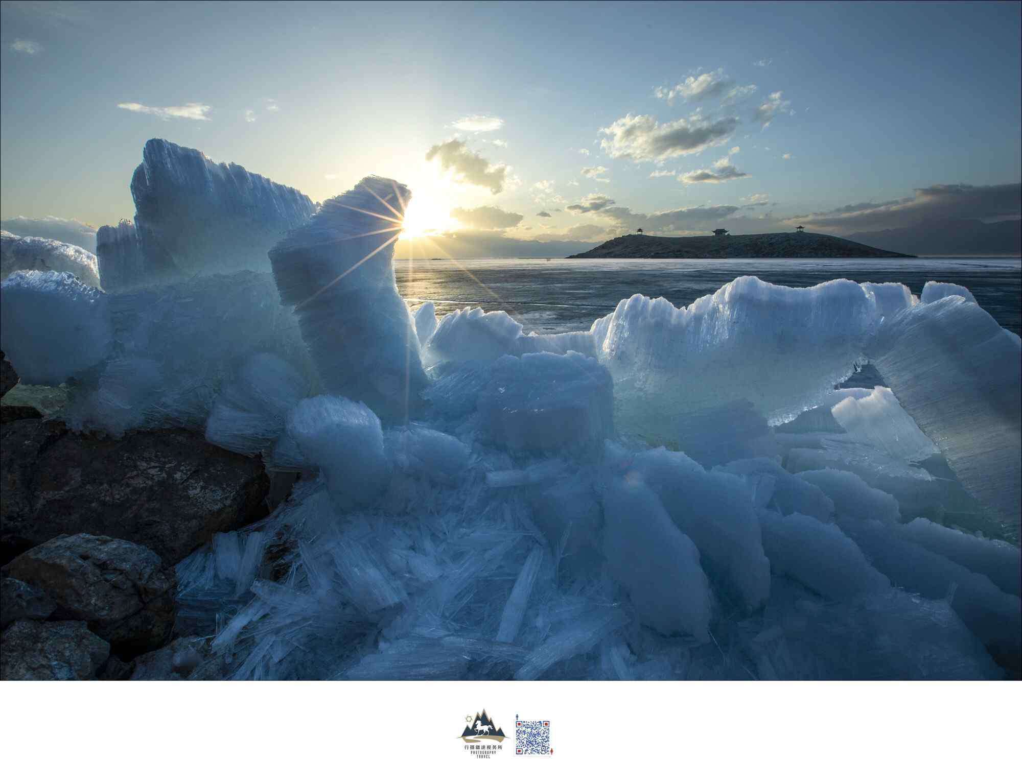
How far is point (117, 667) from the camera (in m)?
1.04
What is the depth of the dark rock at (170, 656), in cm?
109.5
